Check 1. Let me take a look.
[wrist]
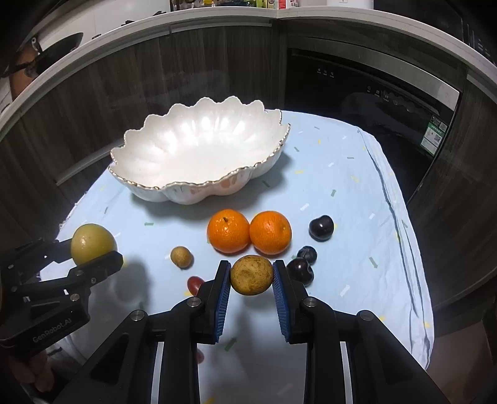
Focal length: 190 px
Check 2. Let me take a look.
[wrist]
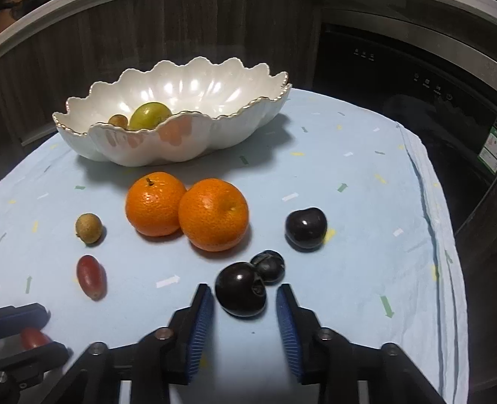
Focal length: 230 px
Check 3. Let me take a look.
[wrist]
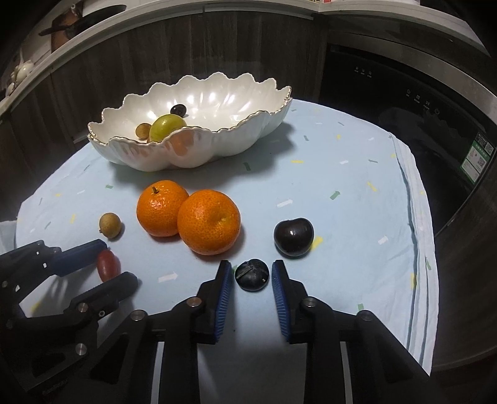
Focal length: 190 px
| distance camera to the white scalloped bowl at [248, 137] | 6 inches |
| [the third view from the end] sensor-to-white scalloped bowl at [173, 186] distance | 7 inches |
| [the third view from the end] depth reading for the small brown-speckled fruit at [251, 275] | 4 inches |
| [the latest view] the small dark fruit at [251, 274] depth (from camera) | 4 inches |
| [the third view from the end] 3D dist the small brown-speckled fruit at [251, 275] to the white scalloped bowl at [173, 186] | 5 inches |
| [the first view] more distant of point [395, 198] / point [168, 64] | point [168, 64] |
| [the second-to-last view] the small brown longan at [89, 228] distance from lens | 5 inches |
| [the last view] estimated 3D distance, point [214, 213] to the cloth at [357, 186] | 6 inches |
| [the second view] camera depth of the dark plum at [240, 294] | 4 inches |
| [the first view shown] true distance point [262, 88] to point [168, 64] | 15 inches |
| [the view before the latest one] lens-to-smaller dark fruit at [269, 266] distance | 5 inches |
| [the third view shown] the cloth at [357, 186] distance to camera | 7 inches |
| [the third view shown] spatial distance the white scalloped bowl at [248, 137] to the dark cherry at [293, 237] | 4 inches |
